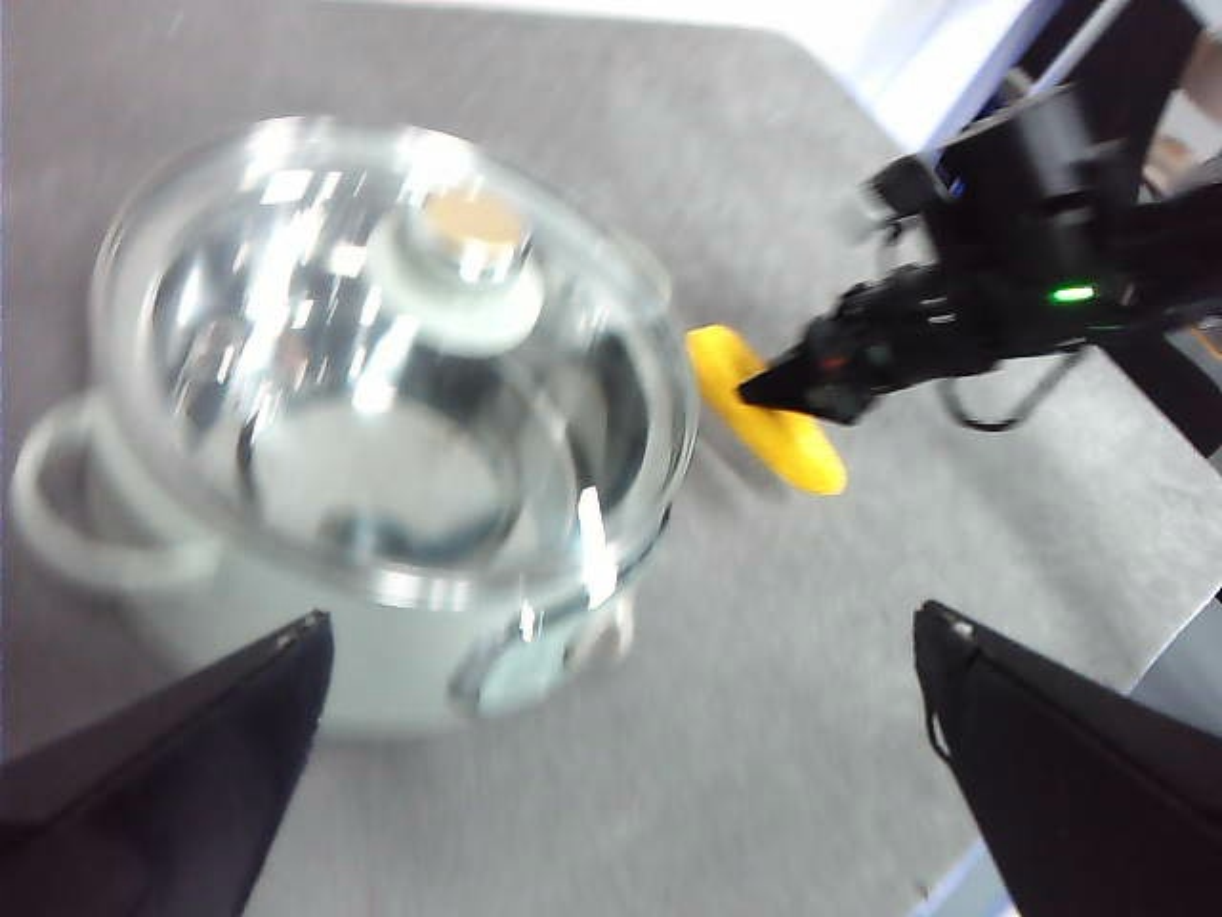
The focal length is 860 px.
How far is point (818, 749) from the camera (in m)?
0.476
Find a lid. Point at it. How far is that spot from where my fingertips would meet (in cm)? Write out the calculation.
Where the fingertips would meet: at (624, 635), depth ~ 13.3 cm
Lid: at (401, 373), depth ~ 45.4 cm
Forward = object depth - fingertip depth = 45.4 - 13.3 = 32.1 cm
Right of the fingertips ~ -11.7 cm
Down from the fingertips ~ -7.2 cm
Distance = sqrt(forward**2 + right**2 + down**2) = sqrt(32.1**2 + (-11.7)**2 + (-7.2)**2) = 34.9 cm
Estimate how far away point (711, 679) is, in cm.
47.7
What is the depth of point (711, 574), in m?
0.521
